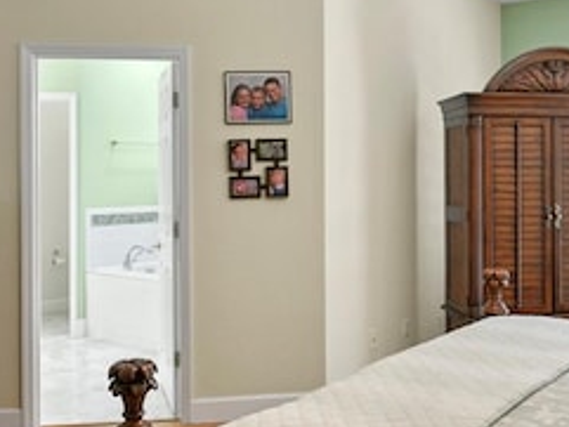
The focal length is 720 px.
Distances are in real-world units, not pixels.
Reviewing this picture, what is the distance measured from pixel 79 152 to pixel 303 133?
3.10 m

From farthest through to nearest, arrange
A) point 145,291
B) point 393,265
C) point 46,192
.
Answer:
point 46,192 → point 145,291 → point 393,265

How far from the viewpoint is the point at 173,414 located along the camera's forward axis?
4090mm

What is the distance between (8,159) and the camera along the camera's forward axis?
3835 mm

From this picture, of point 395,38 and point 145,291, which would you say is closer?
point 395,38

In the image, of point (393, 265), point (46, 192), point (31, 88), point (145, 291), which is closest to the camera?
point (31, 88)

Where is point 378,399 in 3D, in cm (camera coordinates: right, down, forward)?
(24, 45, 177)

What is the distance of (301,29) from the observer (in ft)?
12.7

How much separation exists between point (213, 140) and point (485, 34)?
250 cm

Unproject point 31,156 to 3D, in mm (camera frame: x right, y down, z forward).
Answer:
(-1254, -295, 3833)

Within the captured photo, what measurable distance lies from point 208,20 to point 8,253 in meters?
1.56

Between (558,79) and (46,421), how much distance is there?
3.41m

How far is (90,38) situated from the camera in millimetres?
3826

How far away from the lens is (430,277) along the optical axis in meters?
4.75

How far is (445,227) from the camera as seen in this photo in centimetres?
454

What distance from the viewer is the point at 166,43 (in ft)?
12.6

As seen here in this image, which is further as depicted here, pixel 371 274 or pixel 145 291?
pixel 145 291

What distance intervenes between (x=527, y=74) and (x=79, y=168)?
3.94m

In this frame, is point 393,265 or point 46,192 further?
point 46,192

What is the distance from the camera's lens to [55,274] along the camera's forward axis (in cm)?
698

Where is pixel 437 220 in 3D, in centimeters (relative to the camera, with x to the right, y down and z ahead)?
(105, 4, 481)

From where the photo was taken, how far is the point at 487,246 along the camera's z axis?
13.3ft

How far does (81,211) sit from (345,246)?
3.09 m
